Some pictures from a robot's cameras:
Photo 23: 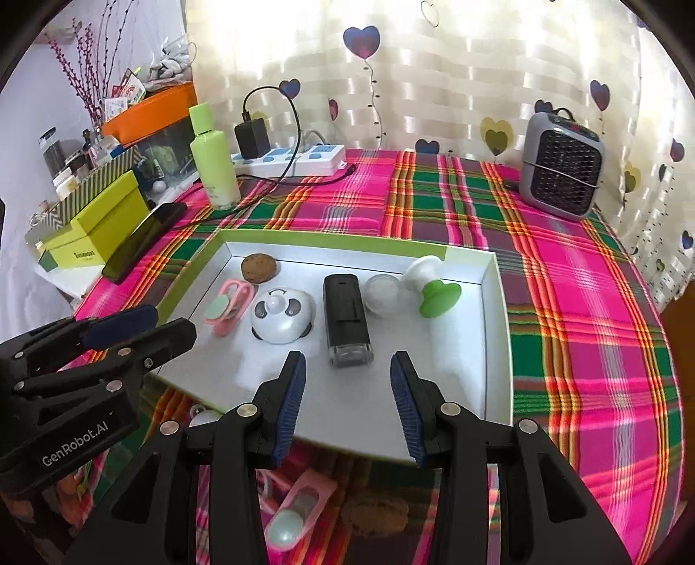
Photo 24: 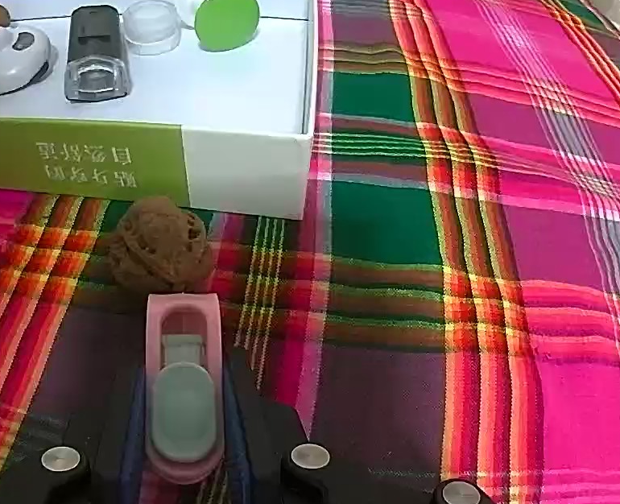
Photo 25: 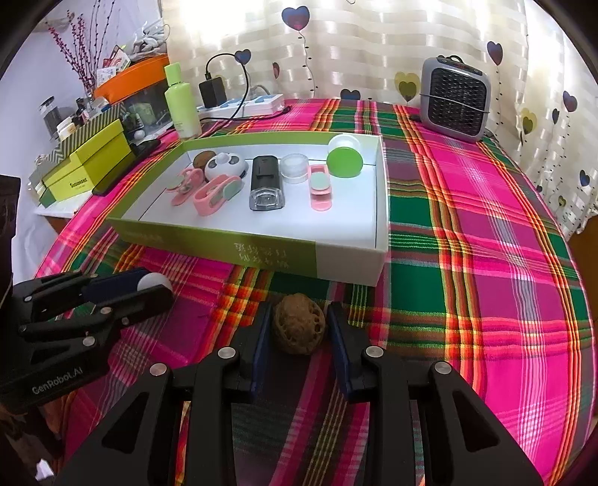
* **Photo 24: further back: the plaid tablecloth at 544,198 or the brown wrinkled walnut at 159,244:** plaid tablecloth
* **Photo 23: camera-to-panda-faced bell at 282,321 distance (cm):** 17.6
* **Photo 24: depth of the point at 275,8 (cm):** 24.1
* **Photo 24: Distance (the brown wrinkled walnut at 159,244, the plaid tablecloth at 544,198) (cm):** 14.9
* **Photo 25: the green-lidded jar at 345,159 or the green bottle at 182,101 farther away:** green bottle
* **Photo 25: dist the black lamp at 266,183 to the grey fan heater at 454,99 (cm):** 31.7
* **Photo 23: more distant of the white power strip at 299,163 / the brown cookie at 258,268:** white power strip
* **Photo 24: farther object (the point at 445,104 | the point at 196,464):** point at 445,104
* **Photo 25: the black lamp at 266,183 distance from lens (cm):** 17.9
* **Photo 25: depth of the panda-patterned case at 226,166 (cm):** 21.6
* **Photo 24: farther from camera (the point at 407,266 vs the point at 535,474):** point at 407,266
